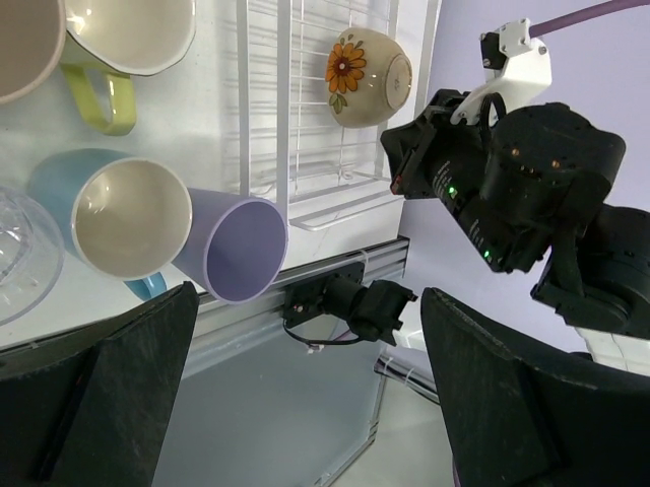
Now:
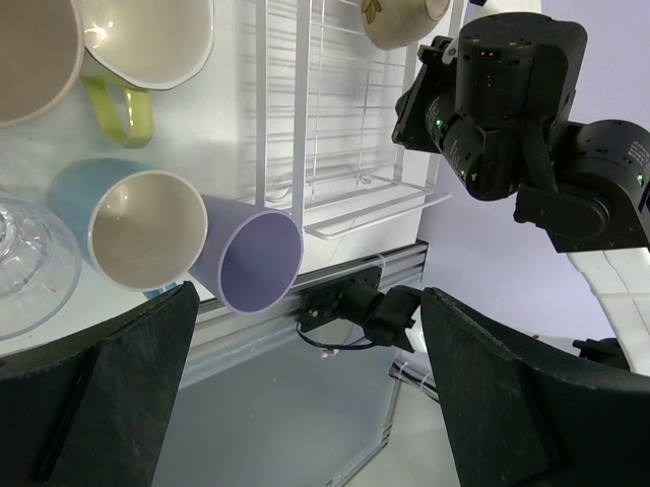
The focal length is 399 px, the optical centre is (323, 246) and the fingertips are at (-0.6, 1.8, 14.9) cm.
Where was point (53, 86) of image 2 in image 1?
[31, 71]
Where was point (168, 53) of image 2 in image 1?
[149, 41]
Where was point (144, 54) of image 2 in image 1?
[126, 42]
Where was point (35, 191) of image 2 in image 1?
[13, 182]
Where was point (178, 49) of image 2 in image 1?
[160, 37]
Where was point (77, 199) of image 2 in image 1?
[58, 190]
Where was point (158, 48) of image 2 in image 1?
[140, 35]
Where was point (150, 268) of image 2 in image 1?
[134, 257]
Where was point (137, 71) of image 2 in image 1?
[119, 57]
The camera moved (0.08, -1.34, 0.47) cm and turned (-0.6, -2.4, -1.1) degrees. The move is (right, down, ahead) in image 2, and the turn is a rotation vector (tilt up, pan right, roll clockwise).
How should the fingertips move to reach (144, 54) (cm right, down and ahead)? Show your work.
Match in image 1: (126, 42)
Lens distortion: small
With the camera's turn undone = (126, 42) rotated by (0.6, 2.4, 1.1) degrees = (149, 37)
Shift in y = 37 - 54 = -17 px
Pixels from centre = 37 - 246 = -209 px
Depth = (focal length * move down - pixels from centre * move ahead) / shift = (399 * (-1.34) - (-209) * 0.47) / (-17) = (-534.66 - (-98.23)) / (-17) = -436.43 / (-17) = 25.7 cm
Right of the camera ~ -11.7 cm
Down from the camera ~ -12.5 cm
From the fingertips = (right, down, depth) - fingertips = (-11.7, -12.5, 25.7) - (-0.6, 1.8, 14.9) = (-11.1, -14.3, 10.8) cm
Is that point where the fingertips would close? no
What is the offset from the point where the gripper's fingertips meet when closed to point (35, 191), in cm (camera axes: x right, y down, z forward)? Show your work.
Match in image 1: (13, 182)
Lens distortion: small
With the camera's turn undone = (13, 182) rotated by (0.6, 2.4, 1.1) degrees = (40, 174)
Shift in y = 174 - 191 = -17 px
Pixels from centre = 174 - 246 = -72 px
Depth = (focal length * move down - pixels from centre * move ahead) / shift = (399 * (-1.34) - (-72) * 0.47) / (-17) = (-534.66 - (-33.84)) / (-17) = -500.82 / (-17) = 29.5 cm
Right of the camera ~ -21.7 cm
Down from the camera ~ -4.1 cm
From the fingertips = (right, down, depth) - fingertips = (-21.7, -4.1, 29.5) - (-0.6, 1.8, 14.9) = (-21.1, -5.9, 14.6) cm
Is that point where the fingertips would close? no
